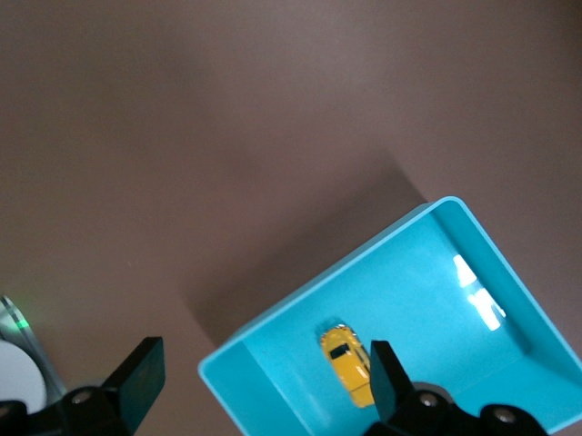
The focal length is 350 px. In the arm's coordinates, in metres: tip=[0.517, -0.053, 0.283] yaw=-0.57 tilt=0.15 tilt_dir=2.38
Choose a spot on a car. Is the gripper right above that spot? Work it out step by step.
Car: pixel (342, 347)
Going straight down, the gripper lands at: (316, 246)
Error right in the image ≈ 0.032 m
Error up in the image ≈ -0.115 m
Image right, in the arm's axes = (cos(yaw), sin(yaw)) = (cos(-0.57), sin(-0.57)) = (0.842, -0.540)
Image up, in the arm's axes = (-sin(yaw), cos(yaw)) = (0.540, 0.842)
Move = error right × image right + error up × image up = 0.032 × (0.842, -0.540) + (-0.115) × (0.540, 0.842) = (-0.035, -0.114) m
Target = tip + move = (0.517, -0.053) + (-0.035, -0.114) = (0.482, -0.167) m
Distance to move = √((-0.035)² + (-0.114)²) = 0.119 m
Lined up (within 0.02 m)? 0.119 ≥ 0.02, so no
